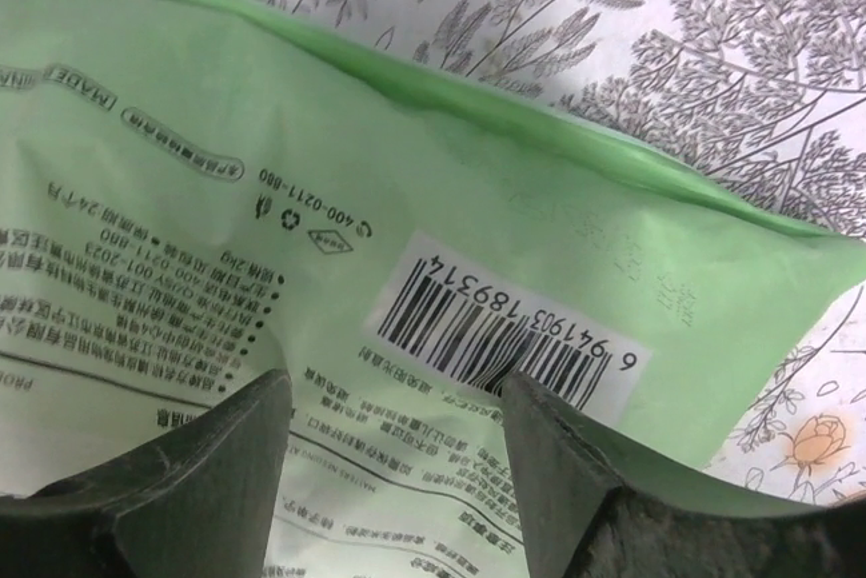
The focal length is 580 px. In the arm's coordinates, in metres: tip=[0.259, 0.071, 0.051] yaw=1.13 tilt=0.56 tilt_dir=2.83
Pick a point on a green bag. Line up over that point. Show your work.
Green bag: pixel (198, 200)
Spot straight below the gripper: (396, 375)
Gap right in the picture ≈ -0.048 m
Gap up in the picture ≈ 0.046 m
Picture right, in the arm's axes = (cos(yaw), sin(yaw)) = (cos(1.13), sin(1.13)) = (0.427, 0.904)
Picture up, in the arm's axes = (-sin(yaw), cos(yaw)) = (-0.904, 0.427)
Move = gap right × picture right + gap up × picture up = -0.048 × (0.427, 0.904) + 0.046 × (-0.904, 0.427) = (-0.062, -0.024) m
Target = tip + move = (0.259, 0.071) + (-0.062, -0.024) = (0.197, 0.047) m
Distance to move = √((-0.062)² + (-0.024)²) = 0.066 m
Lined up before moving (within 0.02 m)? 0.066 ≥ 0.02, so no
